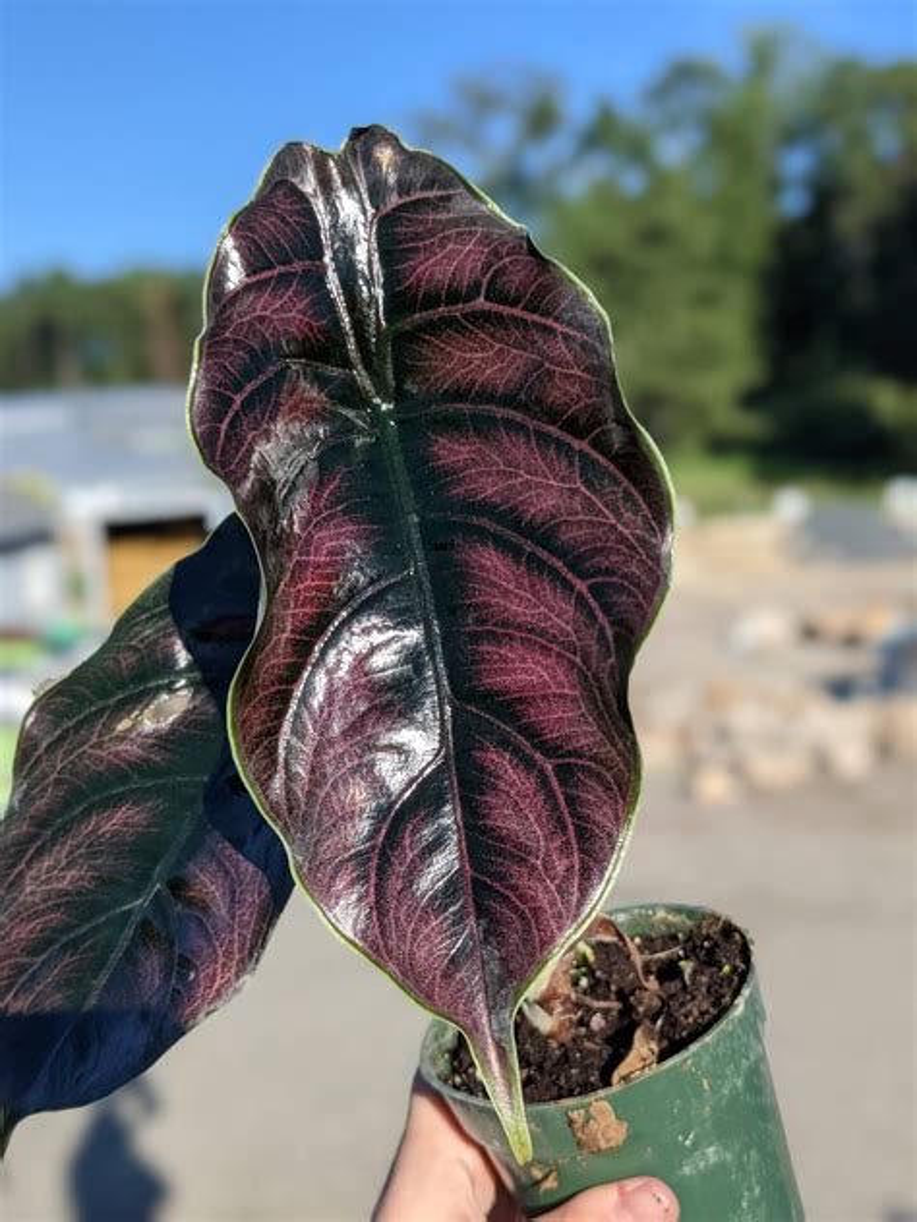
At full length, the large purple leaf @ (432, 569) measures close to 238 mm.
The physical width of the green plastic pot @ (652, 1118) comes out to 91 mm.
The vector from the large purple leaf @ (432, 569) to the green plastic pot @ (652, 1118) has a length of 179 mm.
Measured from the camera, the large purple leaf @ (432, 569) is 457 mm away.
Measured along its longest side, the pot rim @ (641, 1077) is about 91 mm.
